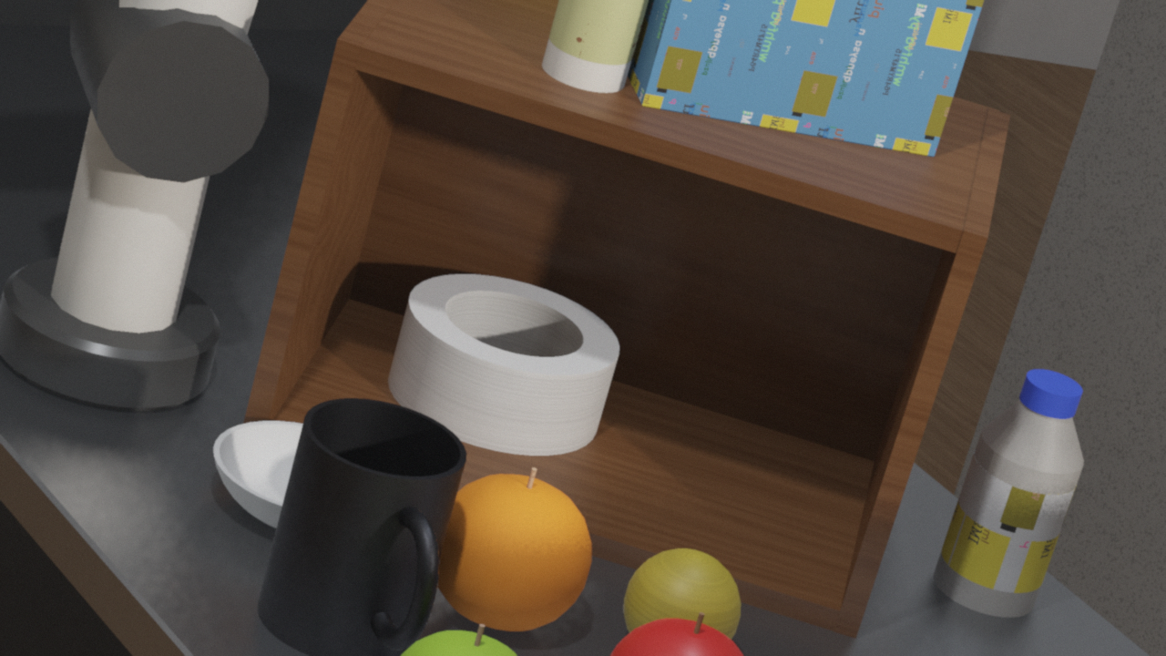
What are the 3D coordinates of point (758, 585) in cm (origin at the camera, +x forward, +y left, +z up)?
(184.7, -8.9, -13.0)

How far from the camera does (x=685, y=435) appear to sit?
6.519 feet

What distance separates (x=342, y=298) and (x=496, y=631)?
1.024 ft

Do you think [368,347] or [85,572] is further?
[368,347]

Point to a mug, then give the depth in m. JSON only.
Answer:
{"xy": [361, 529], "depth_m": 1.664}

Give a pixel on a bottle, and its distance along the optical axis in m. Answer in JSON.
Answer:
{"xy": [1014, 500], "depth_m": 1.885}

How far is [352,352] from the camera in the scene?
1975mm

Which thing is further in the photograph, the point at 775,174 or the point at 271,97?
the point at 271,97

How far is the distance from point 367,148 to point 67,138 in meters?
0.32

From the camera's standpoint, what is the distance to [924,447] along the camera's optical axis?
4.44 meters

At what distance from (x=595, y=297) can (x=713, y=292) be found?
0.07 meters

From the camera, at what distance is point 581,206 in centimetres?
199.4

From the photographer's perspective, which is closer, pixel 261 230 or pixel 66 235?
pixel 66 235

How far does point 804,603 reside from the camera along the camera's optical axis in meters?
1.85

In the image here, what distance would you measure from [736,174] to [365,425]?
21.9cm

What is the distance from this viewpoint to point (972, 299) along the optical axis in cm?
492.8

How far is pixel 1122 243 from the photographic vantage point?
13.126 ft

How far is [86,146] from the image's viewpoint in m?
1.85

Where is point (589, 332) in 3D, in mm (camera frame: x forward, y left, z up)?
(1959, -4, -2)
